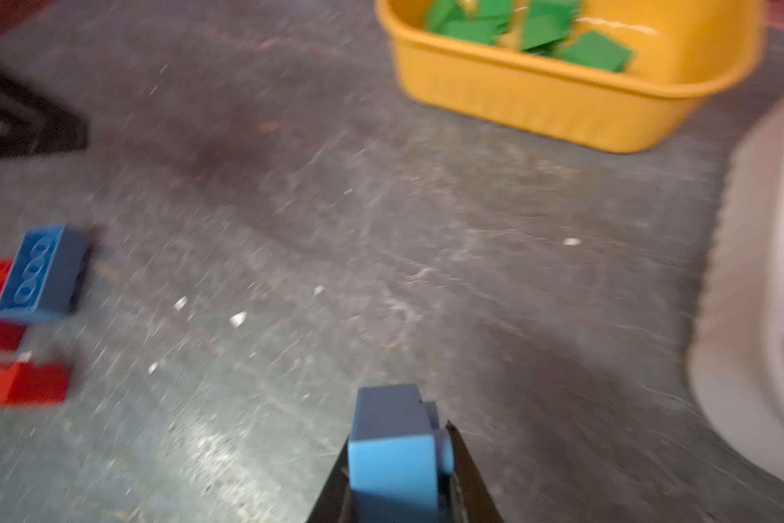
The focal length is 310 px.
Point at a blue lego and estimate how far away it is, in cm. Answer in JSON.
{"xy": [398, 446], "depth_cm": 7.0}
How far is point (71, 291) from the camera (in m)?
0.235
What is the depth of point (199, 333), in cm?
22.0
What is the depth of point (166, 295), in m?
0.233
